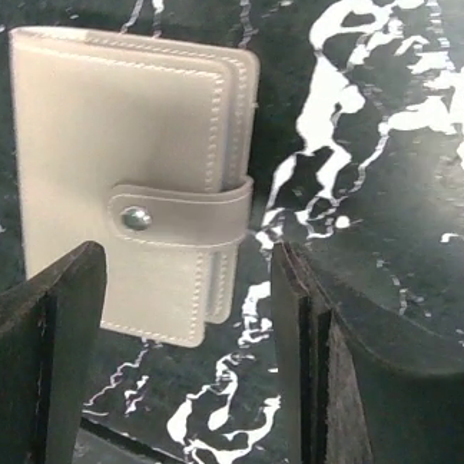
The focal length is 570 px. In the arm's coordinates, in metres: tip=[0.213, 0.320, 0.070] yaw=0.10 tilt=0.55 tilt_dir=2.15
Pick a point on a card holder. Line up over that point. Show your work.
Card holder: at (135, 125)
Spot straight below the gripper: (218, 201)
Gap right in the image: about -0.028 m
Gap up in the image: about 0.023 m
Image right, in the arm's axes = (cos(yaw), sin(yaw)) = (cos(0.10), sin(0.10)) = (0.995, 0.100)
Image up, in the arm's axes = (-sin(yaw), cos(yaw)) = (-0.100, 0.995)
Move = gap right * image right + gap up * image up = -0.028 * (0.995, 0.100) + 0.023 * (-0.100, 0.995) = (-0.030, 0.020) m
New position = tip + move = (0.213, 0.320) + (-0.030, 0.020) = (0.183, 0.340) m
Distance to move = sqrt((-0.030)^2 + 0.020^2) = 0.036 m
Already lined up (within 0.02 m)? 0.036 >= 0.02, so no
